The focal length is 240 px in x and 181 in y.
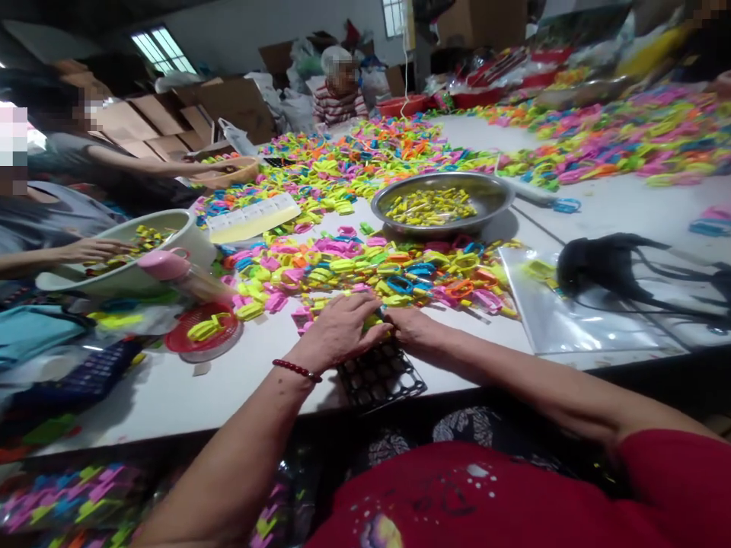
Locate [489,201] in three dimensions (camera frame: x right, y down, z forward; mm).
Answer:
(348, -268, 645)

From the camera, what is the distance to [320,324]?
1.045ft

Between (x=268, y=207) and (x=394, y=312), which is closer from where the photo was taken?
(x=394, y=312)

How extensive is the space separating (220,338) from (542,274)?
0.681 metres

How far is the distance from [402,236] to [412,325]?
13.55 inches

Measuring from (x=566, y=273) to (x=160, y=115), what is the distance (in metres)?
5.210

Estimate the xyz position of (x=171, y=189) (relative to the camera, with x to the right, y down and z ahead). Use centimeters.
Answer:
(-105.2, -60.9, 136.4)

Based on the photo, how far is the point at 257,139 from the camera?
8.618 ft

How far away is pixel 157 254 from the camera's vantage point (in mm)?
481

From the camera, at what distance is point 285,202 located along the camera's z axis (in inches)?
33.52

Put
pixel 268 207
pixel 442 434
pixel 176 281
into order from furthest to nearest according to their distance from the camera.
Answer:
pixel 268 207
pixel 176 281
pixel 442 434

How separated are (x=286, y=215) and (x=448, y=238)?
0.540m

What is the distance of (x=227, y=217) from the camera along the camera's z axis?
863 millimetres

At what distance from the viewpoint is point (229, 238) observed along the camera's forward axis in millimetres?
828

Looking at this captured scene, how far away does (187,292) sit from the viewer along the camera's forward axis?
0.559 meters

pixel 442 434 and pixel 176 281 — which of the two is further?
pixel 176 281

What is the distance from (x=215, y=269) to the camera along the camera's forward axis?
678 mm

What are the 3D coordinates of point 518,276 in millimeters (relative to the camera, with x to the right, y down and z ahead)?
(298, 7, 449)

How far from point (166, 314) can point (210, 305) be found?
0.083 metres

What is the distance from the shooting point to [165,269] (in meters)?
0.471

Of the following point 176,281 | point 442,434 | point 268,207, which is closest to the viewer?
point 442,434

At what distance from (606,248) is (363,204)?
69.5cm
